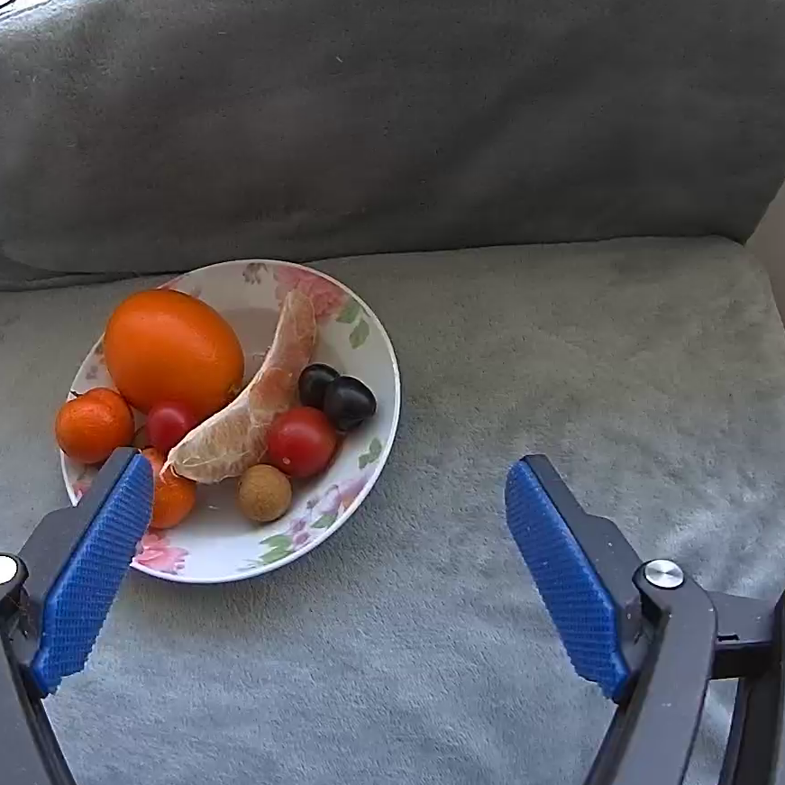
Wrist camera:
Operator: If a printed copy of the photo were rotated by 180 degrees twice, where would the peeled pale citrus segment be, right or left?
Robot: left
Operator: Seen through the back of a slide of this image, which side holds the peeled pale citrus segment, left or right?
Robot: right
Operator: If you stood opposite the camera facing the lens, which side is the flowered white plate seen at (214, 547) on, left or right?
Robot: right
